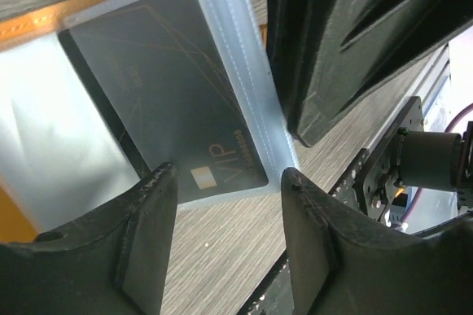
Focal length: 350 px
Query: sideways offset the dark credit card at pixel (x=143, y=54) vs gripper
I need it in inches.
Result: 1.1 in to the left.
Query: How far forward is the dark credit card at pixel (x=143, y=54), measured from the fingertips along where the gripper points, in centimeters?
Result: 1.7 cm.
